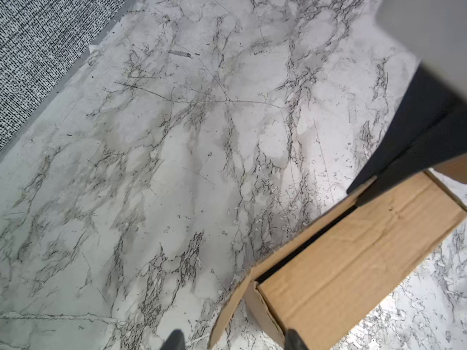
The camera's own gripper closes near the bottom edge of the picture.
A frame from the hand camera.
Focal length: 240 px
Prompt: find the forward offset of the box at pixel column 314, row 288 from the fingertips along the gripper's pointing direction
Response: approximately 1.7 in

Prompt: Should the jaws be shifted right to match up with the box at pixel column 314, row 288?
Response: yes

